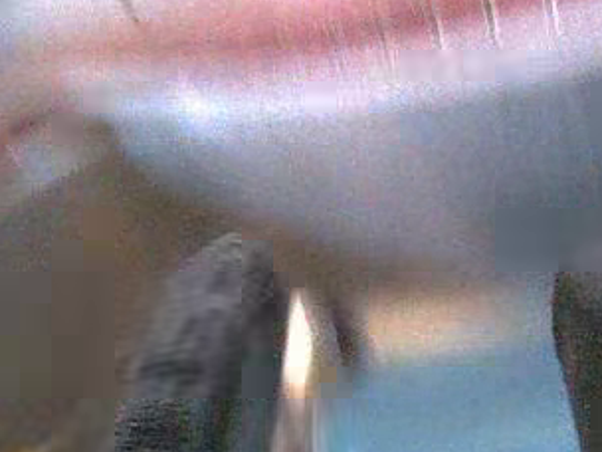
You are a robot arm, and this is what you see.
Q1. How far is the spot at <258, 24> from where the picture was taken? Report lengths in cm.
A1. 31.6 centimeters

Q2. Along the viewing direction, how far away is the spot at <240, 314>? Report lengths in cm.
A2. 7.9 centimeters

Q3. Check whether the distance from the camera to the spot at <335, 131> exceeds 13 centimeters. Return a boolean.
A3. true

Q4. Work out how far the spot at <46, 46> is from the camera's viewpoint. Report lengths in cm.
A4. 41.3 centimeters

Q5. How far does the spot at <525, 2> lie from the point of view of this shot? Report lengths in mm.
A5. 237 millimeters

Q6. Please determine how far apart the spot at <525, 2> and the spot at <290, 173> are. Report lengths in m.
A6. 0.109 meters

